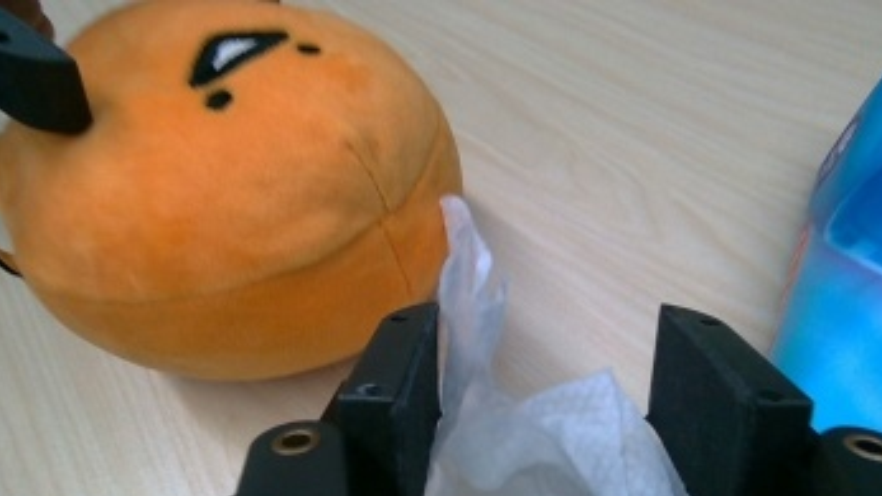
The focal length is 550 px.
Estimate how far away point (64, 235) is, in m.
0.125
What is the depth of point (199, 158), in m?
0.123
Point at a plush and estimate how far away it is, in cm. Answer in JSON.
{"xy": [224, 225], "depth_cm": 12.3}
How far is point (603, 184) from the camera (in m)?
0.245
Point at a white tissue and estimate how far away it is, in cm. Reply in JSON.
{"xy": [555, 476], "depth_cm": 10.9}
